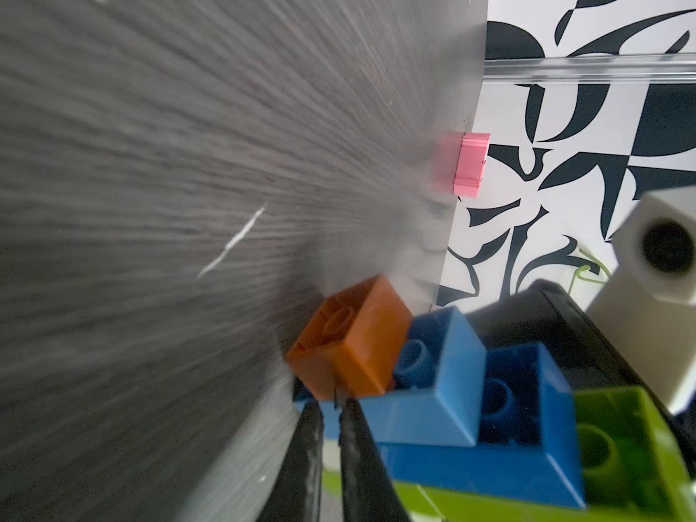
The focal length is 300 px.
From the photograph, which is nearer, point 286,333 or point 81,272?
point 81,272

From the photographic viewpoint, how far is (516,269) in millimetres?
702

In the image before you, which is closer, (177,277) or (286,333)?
(177,277)

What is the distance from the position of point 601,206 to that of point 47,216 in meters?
0.821

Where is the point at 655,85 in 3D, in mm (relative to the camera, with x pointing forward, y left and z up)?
(602, -580, 312)

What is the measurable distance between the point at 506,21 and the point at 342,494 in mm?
710

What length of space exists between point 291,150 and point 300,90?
1.5 centimetres

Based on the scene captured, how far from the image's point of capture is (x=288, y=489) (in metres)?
0.062

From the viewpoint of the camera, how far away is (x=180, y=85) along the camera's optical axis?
0.157ft

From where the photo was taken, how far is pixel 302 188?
0.090 meters

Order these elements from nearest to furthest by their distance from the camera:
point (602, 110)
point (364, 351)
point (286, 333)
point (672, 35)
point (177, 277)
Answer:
point (177, 277), point (364, 351), point (286, 333), point (672, 35), point (602, 110)

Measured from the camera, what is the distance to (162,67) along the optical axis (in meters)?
0.044

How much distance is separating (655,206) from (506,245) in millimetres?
632

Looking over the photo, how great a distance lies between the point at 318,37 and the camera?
0.263 ft

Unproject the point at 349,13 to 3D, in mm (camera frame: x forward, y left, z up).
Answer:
(92, 0, 73)

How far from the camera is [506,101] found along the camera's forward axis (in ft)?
2.255

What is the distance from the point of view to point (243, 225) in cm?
7.0

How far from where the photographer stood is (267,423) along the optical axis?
0.102 meters

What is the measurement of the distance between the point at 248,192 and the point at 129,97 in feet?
0.098

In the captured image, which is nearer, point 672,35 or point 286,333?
point 286,333

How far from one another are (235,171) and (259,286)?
30mm

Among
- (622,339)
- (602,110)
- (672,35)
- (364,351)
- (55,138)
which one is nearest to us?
(55,138)

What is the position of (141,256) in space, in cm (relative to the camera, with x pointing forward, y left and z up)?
(4.8, 3.5, 0.1)
